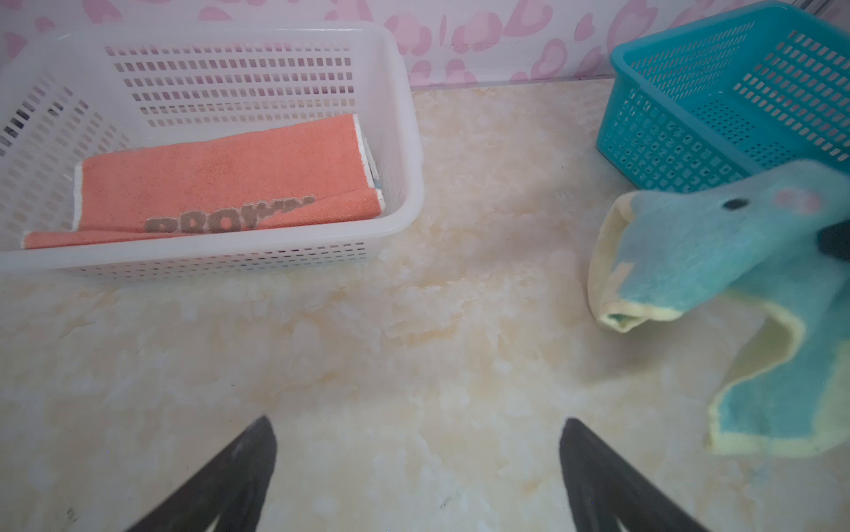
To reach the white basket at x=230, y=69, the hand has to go left.
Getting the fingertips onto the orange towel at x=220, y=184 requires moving 180 mm left, 25 mm up and 224 mm forward.
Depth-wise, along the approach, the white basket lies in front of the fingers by 320 mm.
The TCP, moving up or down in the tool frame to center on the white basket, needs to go 120 mm up.
